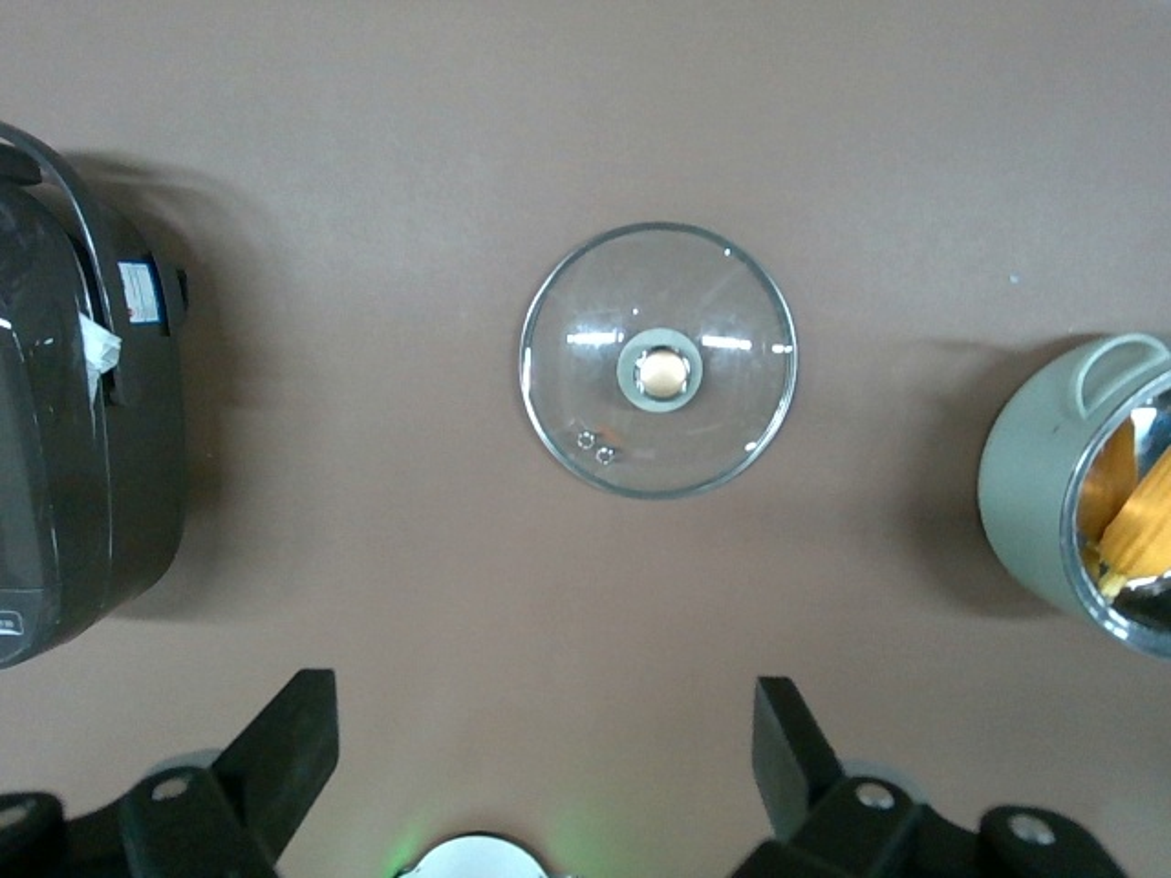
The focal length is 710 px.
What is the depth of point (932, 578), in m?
0.658
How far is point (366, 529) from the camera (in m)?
0.657
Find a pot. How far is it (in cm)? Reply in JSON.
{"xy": [1043, 485], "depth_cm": 52.8}
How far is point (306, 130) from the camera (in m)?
0.588
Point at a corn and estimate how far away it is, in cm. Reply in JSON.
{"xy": [1138, 522], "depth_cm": 56.4}
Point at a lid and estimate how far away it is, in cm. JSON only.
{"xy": [586, 348], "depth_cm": 61.9}
